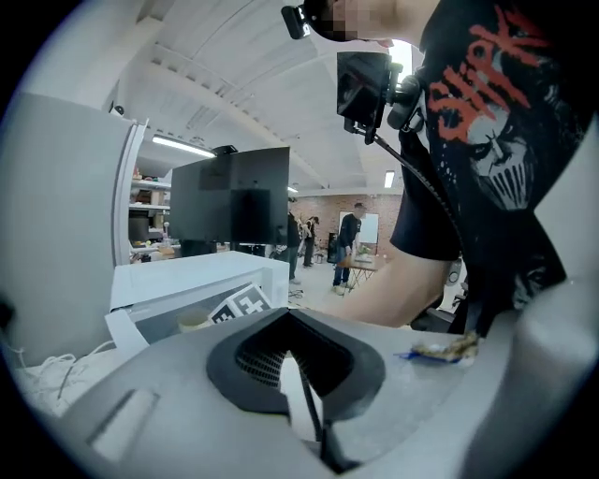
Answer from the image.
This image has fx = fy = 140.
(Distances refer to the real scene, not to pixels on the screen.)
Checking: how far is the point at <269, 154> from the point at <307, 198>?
approx 439.0 cm
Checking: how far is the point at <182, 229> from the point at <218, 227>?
approx 45.8 cm
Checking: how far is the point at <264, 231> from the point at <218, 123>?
approx 250.6 cm
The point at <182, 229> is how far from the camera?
About 113.3 cm.
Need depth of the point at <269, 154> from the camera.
The point at <269, 154> sits about 96.0 cm away.
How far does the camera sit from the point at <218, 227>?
Somewhere near 108.0 cm.
